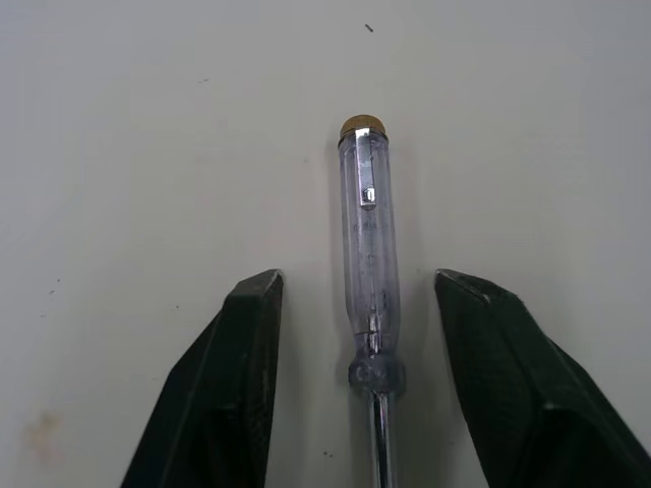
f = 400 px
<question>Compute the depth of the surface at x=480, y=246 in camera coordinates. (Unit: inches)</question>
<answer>4.3 in.</answer>
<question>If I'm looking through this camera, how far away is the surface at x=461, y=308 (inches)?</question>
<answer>3.2 in.</answer>
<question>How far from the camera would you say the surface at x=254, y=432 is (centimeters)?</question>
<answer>6.7 cm.</answer>
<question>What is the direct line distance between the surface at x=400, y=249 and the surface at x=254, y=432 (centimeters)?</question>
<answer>6.1 cm.</answer>
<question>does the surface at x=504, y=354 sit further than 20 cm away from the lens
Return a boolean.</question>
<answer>False</answer>
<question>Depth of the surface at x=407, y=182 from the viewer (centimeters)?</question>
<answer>11.5 cm.</answer>
